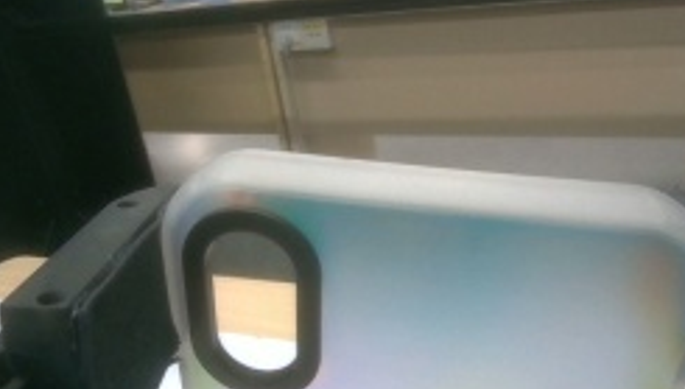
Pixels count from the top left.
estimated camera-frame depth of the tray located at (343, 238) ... no tray in view
